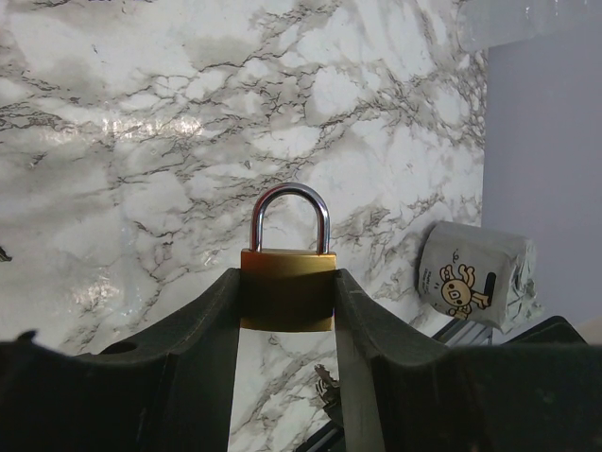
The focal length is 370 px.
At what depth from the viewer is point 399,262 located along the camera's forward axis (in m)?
0.46

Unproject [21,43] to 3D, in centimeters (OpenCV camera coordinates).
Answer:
(-13.6, -8.8, 18.0)

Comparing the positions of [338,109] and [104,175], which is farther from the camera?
[338,109]

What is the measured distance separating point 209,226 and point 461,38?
46.0cm

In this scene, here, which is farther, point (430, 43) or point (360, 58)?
point (430, 43)

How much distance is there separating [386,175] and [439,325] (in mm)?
284

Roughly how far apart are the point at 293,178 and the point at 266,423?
0.22 metres

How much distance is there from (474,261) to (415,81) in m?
0.23

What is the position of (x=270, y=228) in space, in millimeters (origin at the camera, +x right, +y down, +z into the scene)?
(-25, 2, 305)

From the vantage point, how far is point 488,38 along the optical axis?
496 millimetres

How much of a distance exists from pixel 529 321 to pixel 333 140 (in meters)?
0.33

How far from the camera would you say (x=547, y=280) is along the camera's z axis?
0.62 m

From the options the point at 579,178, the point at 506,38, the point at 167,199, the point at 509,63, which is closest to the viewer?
the point at 167,199

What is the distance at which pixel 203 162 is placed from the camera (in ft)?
0.84

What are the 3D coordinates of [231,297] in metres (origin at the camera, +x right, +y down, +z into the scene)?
(-0.022, 0.022, 0.115)

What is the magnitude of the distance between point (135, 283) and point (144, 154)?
0.08 metres

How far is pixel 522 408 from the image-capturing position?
3.0 centimetres

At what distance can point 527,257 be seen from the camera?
1.357 feet

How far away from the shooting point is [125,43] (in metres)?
0.21

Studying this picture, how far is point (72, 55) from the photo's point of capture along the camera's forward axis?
19.5 cm

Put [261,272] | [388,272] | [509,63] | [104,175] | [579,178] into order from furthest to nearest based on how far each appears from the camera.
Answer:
[509,63] → [579,178] → [388,272] → [104,175] → [261,272]

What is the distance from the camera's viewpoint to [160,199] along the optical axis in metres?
0.24

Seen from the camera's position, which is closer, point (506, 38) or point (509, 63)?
point (506, 38)
